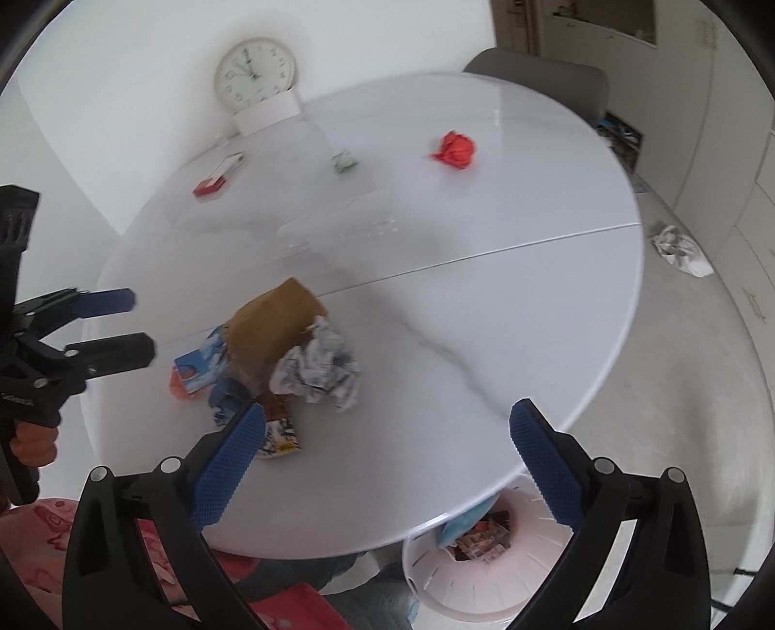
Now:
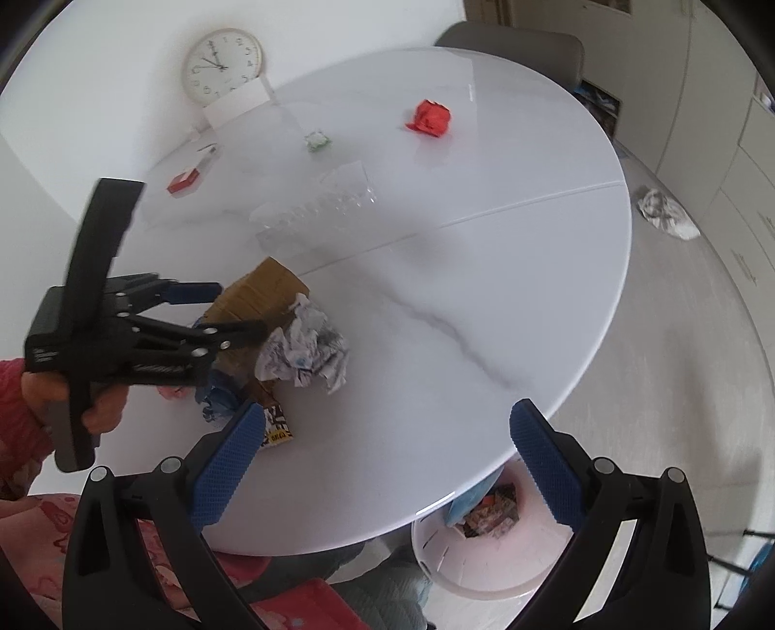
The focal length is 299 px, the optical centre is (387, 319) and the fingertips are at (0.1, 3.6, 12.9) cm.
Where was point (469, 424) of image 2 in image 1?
[469, 450]
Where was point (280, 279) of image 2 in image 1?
[301, 299]
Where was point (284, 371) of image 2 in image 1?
[298, 387]
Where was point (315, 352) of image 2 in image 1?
[329, 372]
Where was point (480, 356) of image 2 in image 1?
[485, 388]
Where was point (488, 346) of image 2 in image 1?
[492, 378]
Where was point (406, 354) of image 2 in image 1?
[415, 380]
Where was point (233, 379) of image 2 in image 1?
[247, 389]
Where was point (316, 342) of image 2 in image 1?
[331, 363]
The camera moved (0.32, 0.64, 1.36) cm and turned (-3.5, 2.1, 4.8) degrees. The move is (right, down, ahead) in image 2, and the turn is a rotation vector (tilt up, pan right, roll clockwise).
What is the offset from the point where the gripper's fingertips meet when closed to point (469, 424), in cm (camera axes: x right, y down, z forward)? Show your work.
Match in image 1: (469, 450)
Lens distortion: small
Without the rotation = (469, 450) rotated by (3.5, -2.1, -4.8) degrees = (465, 421)
Shift in x = 465 − 469 = -4 px, too small to triangulate
Depth by eye ≈ 19.3 cm
Right of the camera ≈ 5.7 cm
Down from the camera ≈ 7.3 cm
Offset = (right, down, depth) − fingertips = (5.7, 7.3, 19.3) − (0.1, 3.6, 12.9) = (5.6, 3.7, 6.4) cm
Between the fingers? no
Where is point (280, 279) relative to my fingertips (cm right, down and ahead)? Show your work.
Match in image 1: (301, 299)
Lens distortion: too large to triangulate
Depth by eye ≈ 20.7 cm
Right of the camera ≈ -7.8 cm
Down from the camera ≈ -2.9 cm
Offset = (right, down, depth) − fingertips = (-7.8, -2.9, 20.7) − (0.1, 3.6, 12.9) = (-7.9, -6.5, 7.8) cm
Between the fingers? no
